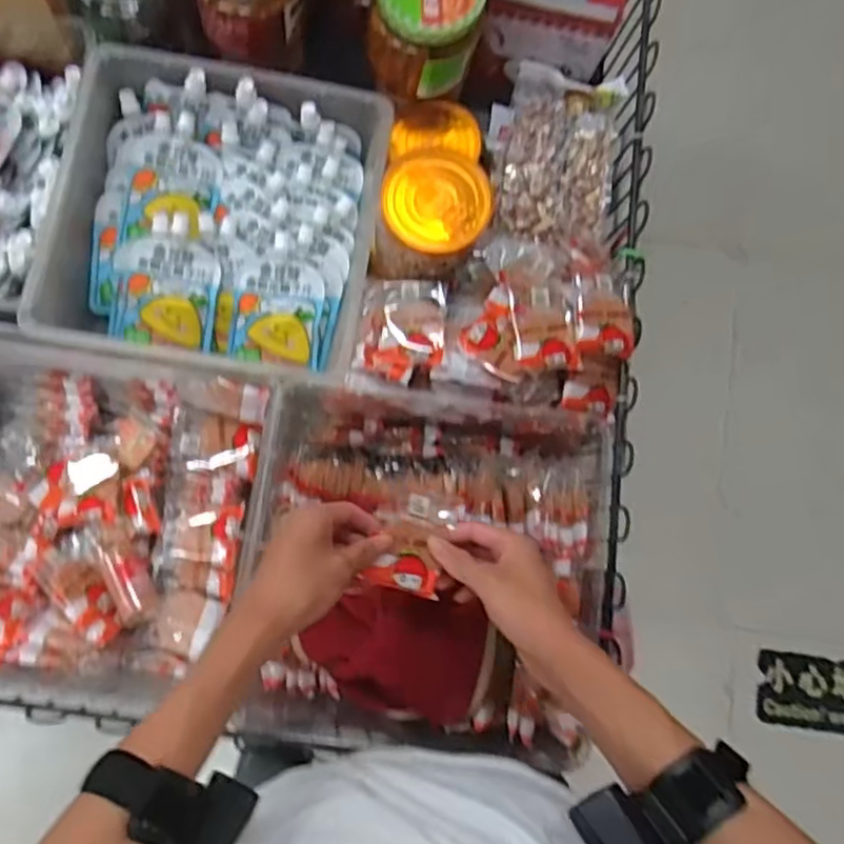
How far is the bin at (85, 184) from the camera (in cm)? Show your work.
Edges: (56, 182), (373, 238)
Actual size ≈ 32.3 cm
Size in pixels = √((373 − 56)² + (238 − 182)²) = 322 px
Focal length ≈ 700 px
Distance = focal length × actual size ÷ size in pixels = 700 × 32.3 ÷ 322 = 70.2 cm
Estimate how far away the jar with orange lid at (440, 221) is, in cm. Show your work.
Edges: (433, 149), (433, 278)
Actual size ≈ 12.0 cm
Size in pixels = 278 − 149 = 129 px
Distance = focal length × actual size ÷ size in pixels = 700 × 12.0 ÷ 129 = 65.1 cm
